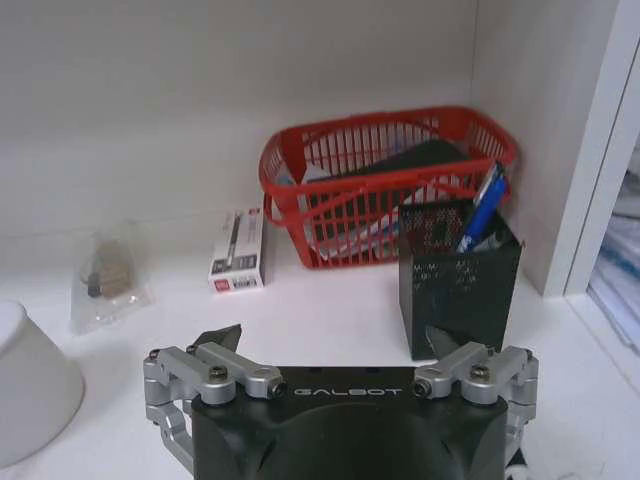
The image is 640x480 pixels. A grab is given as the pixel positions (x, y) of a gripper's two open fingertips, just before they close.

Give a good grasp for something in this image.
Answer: [[68, 281], [141, 256]]

